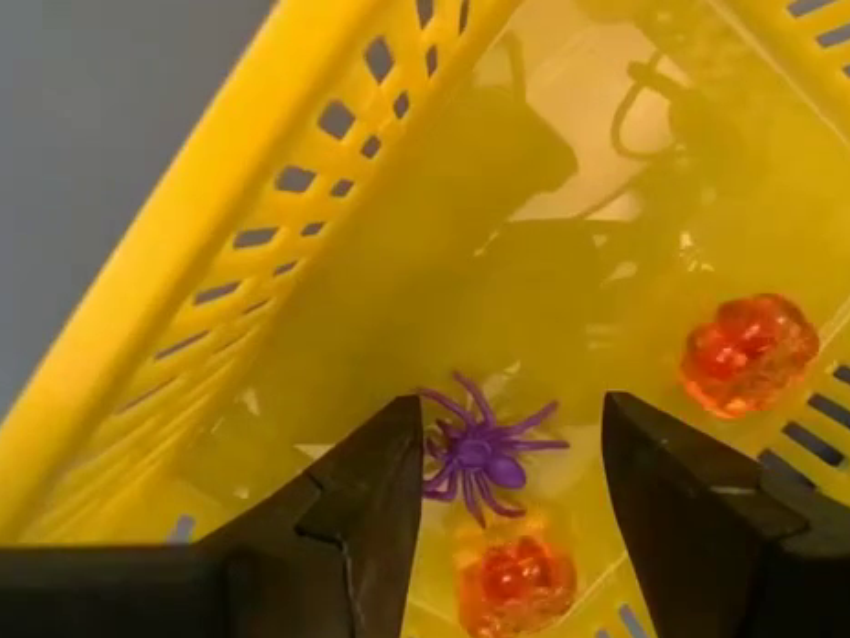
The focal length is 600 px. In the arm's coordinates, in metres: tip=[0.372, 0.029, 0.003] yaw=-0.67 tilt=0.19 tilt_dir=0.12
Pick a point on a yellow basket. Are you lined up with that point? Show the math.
Yellow basket: at (479, 191)
Spot straight below the gripper: (501, 424)
Gap right in the image ≈ -0.004 m
Gap up in the image ≈ 0.043 m
Image right, in the arm's axes = (cos(yaw), sin(yaw)) = (cos(-0.67), sin(-0.67)) = (0.784, -0.621)
Image up, in the arm's axes = (-sin(yaw), cos(yaw)) = (0.621, 0.784)
Move = gap right · image right + gap up · image up = -0.004 · (0.784, -0.621) + 0.043 · (0.621, 0.784) = (0.024, 0.036) m
New position = tip + move = (0.372, 0.029) + (0.024, 0.036) = (0.396, 0.065) m
Length of the move = √(0.024² + 0.036²) = 0.043 m
Lined up (within 0.02 m)? 0.043 ≥ 0.02, so no
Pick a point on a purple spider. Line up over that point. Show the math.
Purple spider: at (479, 448)
Spot straight below the gripper: (501, 424)
Gap right in the image ≈ -0.004 m
Gap up in the image ≈ -0.005 m
Image right, in the arm's axes = (cos(yaw), sin(yaw)) = (cos(-0.67), sin(-0.67)) = (0.784, -0.621)
Image up, in the arm's axes = (-sin(yaw), cos(yaw)) = (0.621, 0.784)
Move = gap right · image right + gap up · image up = -0.004 · (0.784, -0.621) + (-0.005) · (0.621, 0.784) = (-0.006, -0.001) m
New position = tip + move = (0.372, 0.029) + (-0.006, -0.001) = (0.366, 0.028) m
Length of the move = √((-0.006)² + (-0.001)²) = 0.006 m
Lined up before the move (within 0.02 m)? 0.006 < 0.02, so yes
